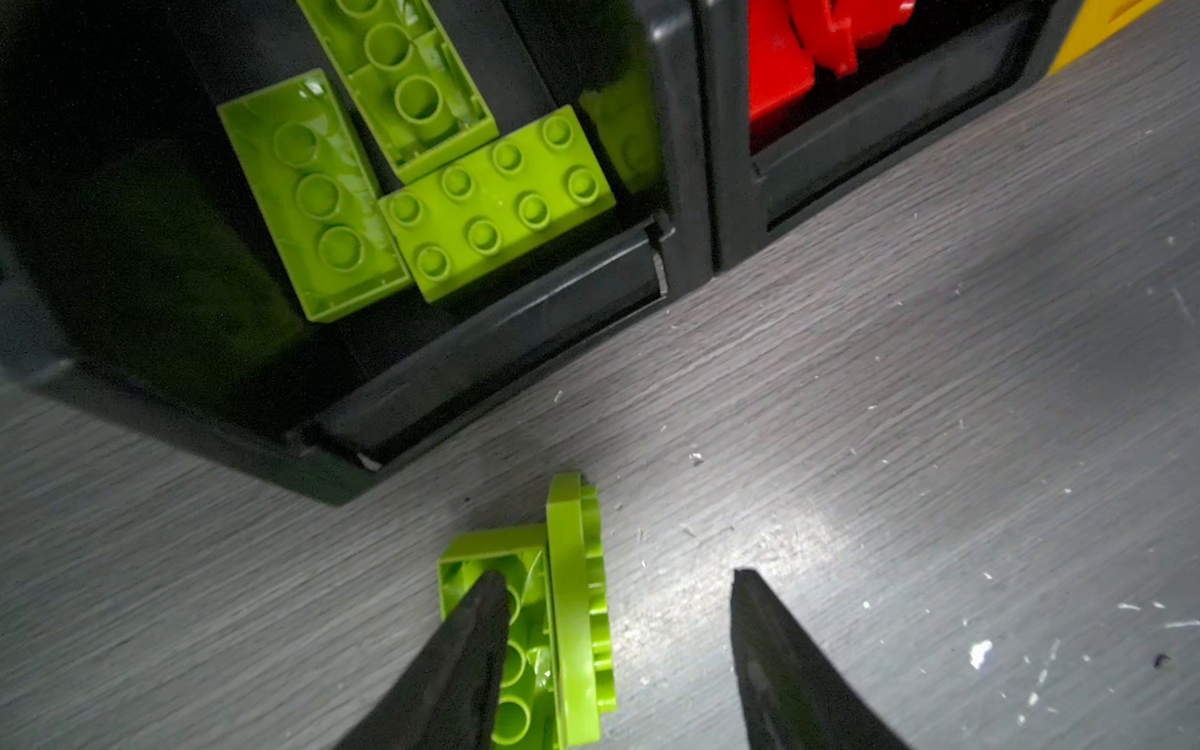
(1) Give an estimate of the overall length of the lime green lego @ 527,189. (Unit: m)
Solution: 0.062
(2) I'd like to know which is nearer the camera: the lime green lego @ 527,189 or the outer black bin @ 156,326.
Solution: outer black bin
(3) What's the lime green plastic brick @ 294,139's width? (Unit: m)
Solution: 0.033
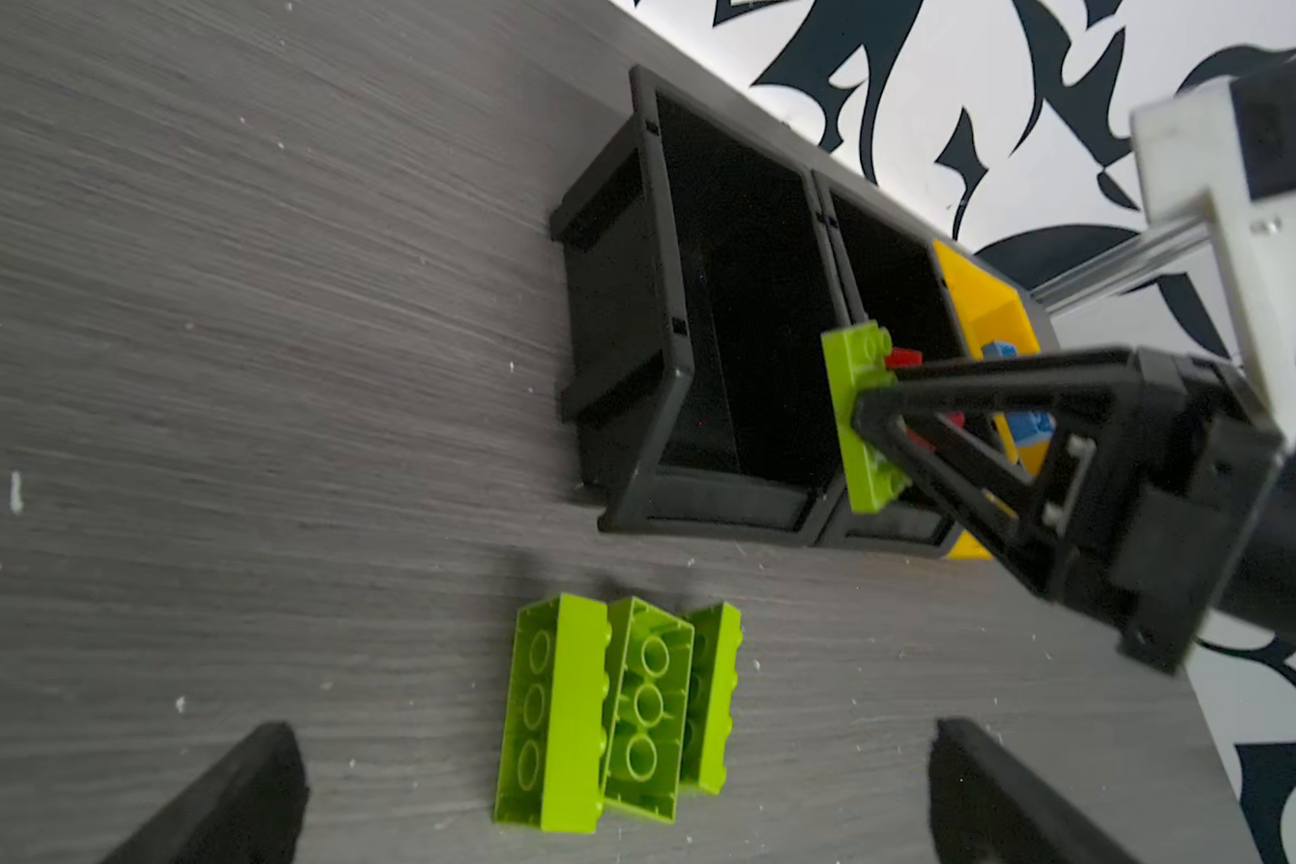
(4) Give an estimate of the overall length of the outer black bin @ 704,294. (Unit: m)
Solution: 0.183
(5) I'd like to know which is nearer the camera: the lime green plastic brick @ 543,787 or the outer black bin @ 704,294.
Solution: lime green plastic brick
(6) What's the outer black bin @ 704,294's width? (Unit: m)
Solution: 0.126
